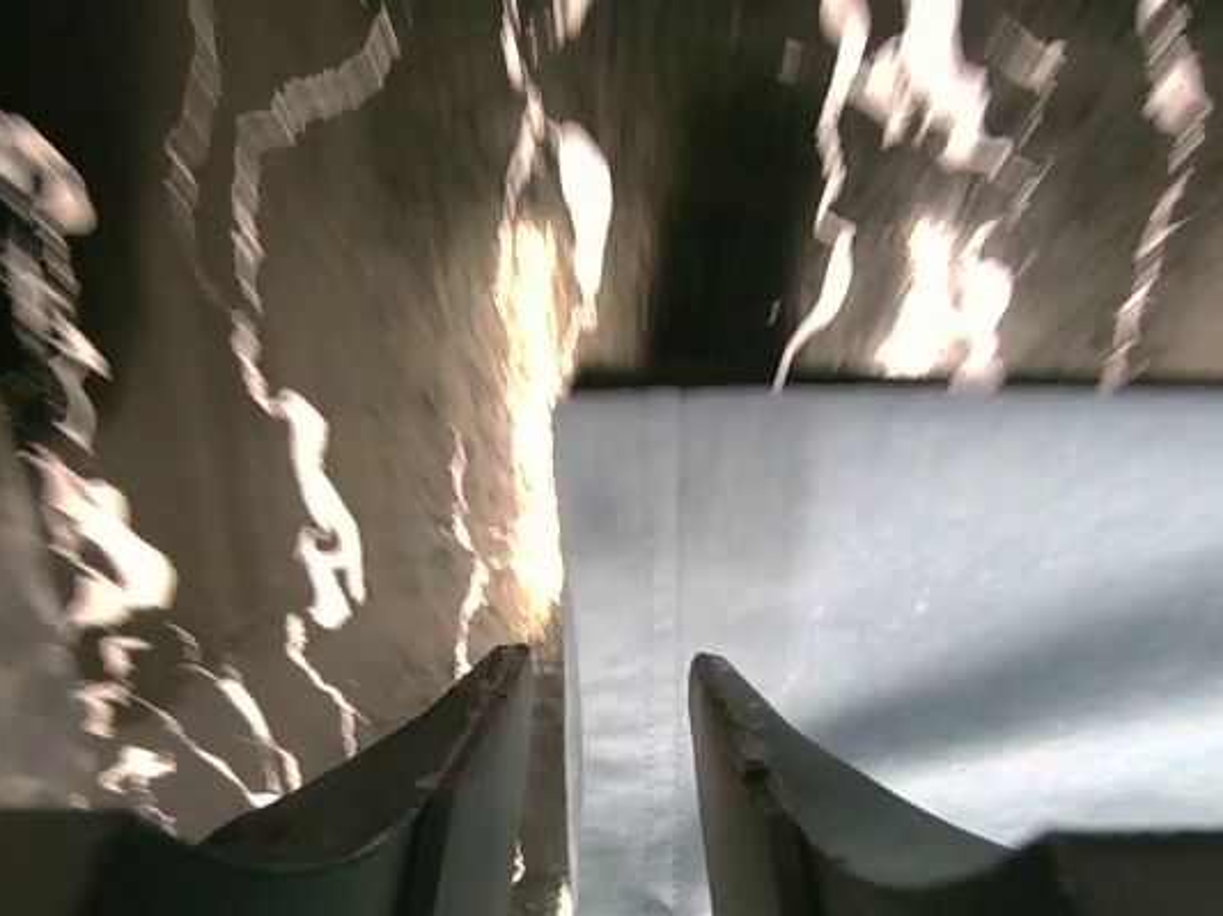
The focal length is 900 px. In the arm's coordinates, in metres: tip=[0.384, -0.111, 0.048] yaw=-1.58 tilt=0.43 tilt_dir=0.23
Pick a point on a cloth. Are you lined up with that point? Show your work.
Cloth: at (1047, 607)
Where the gripper would land: (631, 577)
Gap right in the image ≈ 0.081 m
Gap up in the image ≈ 0.000 m
Image right, in the arm's axes = (cos(yaw), sin(yaw)) = (cos(-1.58), sin(-1.58)) = (-0.009, -1.000)
Image up, in the arm's axes = (-sin(yaw), cos(yaw)) = (1.000, -0.009)
Move = gap right · image right + gap up · image up = 0.081 · (-0.009, -1.000) + 0.000 · (1.000, -0.009) = (-0.001, -0.081) m
Target = tip + move = (0.384, -0.111) + (-0.001, -0.081) = (0.383, -0.192) m
Distance to move = √((-0.001)² + (-0.081)²) = 0.081 m
Lined up (within 0.02 m)? 0.081 ≥ 0.02, so no
